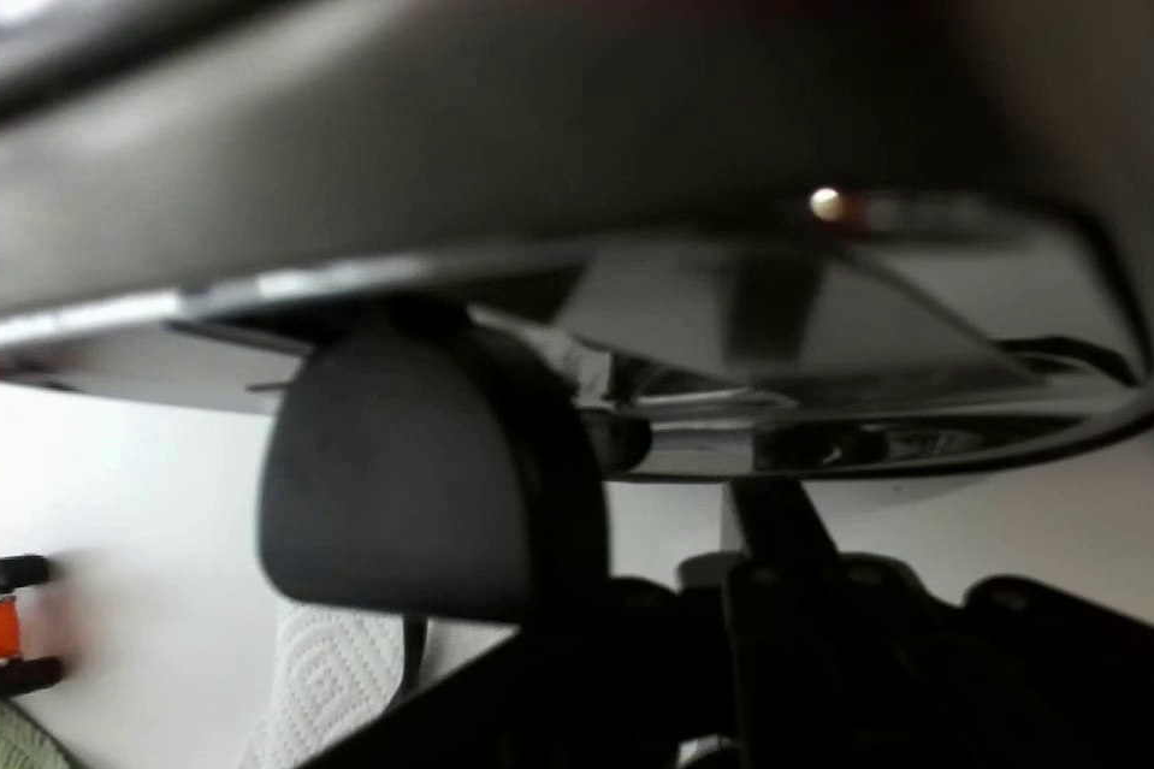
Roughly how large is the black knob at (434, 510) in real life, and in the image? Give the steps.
Physical size ≈ 2.8 cm
Endpoints: (424, 617), (454, 316)
Size in pixels = sqrt((454 - 424)^2 + (617 - 316)^2) = 302 px
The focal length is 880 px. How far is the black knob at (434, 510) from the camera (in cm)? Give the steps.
Depth = focal length * physical size / size in pixels = 880 * 2.8 / 302 = 8.2 cm
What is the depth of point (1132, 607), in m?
0.176
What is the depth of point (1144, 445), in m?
0.176
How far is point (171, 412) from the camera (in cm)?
31.2
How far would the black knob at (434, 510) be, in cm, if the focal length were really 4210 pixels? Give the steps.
Depth = focal length * physical size / size in pixels = 4210 * 2.8 / 302 = 39.0 cm
